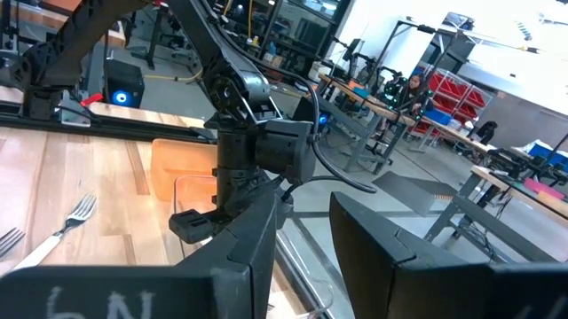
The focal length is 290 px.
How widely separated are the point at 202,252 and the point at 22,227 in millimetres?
460

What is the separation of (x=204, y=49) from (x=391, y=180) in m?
3.71

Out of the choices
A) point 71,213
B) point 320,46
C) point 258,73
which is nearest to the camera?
point 258,73

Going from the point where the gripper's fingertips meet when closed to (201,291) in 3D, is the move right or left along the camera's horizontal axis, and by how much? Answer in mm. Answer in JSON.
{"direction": "left", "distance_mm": 20}

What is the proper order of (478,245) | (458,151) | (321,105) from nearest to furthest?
1. (478,245)
2. (321,105)
3. (458,151)

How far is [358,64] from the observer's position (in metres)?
3.84

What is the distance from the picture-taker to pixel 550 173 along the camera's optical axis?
245.0 cm

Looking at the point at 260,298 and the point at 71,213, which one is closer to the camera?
the point at 260,298

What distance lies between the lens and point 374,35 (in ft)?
13.81

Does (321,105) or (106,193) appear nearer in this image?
(106,193)

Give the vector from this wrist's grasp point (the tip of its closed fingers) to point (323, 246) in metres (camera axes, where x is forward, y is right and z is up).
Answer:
(1.868, 0.272, -0.595)

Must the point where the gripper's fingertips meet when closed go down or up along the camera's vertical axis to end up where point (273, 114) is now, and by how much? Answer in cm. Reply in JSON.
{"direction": "up", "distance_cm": 7.5}

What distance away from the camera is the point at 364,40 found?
427.6cm

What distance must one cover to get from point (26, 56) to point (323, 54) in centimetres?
495.0

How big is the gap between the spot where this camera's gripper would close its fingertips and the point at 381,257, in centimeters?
4.4

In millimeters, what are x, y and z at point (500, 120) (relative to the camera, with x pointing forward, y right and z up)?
(5021, 3842, 652)

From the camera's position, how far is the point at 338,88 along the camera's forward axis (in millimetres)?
3540

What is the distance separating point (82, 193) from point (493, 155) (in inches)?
119.98

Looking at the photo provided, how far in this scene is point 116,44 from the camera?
138.2 cm

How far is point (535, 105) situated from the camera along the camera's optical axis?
4699 mm

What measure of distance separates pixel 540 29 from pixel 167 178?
6.00 meters

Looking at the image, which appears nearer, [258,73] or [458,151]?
[258,73]

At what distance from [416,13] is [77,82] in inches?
183.79

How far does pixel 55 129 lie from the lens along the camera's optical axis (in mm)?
577

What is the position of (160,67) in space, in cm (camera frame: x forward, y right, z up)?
(392.0, -166.1, 122.0)

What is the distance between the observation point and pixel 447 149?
6373 millimetres

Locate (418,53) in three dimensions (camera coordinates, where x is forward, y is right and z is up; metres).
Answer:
(3.994, 1.895, 1.443)
